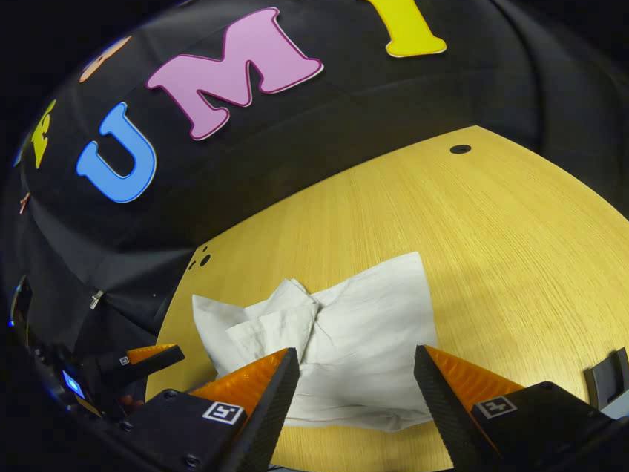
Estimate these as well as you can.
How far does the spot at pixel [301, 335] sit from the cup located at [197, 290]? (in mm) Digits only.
No cup in view
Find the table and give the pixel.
[528, 260]
